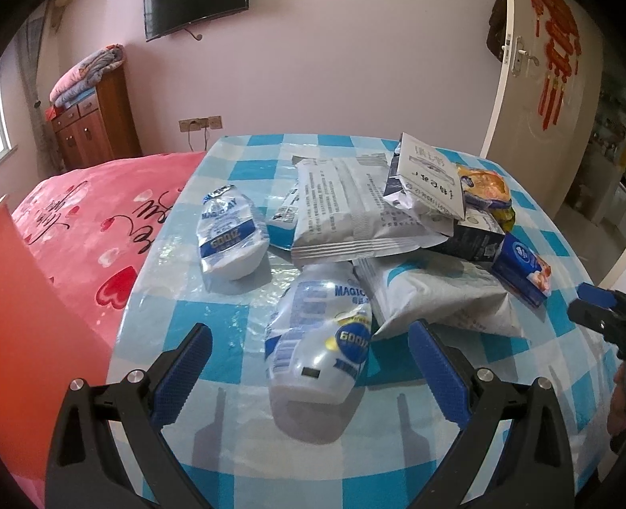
* **farthest of pixel (334,374) and pixel (172,81):** pixel (172,81)
* **the crushed plastic bottle at (320,338) camera depth:** 12 cm
* **pixel (142,109) depth:** 125 cm
